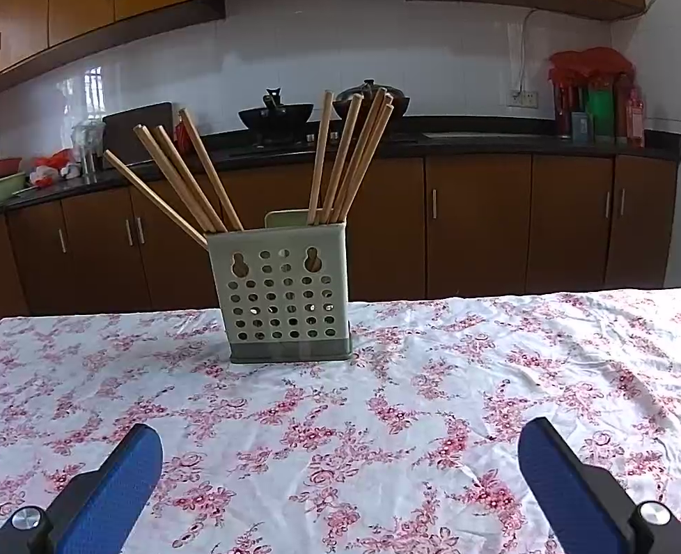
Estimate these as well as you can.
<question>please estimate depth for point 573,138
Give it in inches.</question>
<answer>About 65.7 in.</answer>
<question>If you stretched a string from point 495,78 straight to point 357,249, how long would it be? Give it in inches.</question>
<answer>About 44.8 in.</answer>
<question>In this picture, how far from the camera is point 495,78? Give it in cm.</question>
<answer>About 184.3 cm.</answer>
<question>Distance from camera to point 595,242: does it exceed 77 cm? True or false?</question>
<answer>True.</answer>
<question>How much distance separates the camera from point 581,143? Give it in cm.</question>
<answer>About 149.4 cm.</answer>
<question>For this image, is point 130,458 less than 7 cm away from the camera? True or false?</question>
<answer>False.</answer>
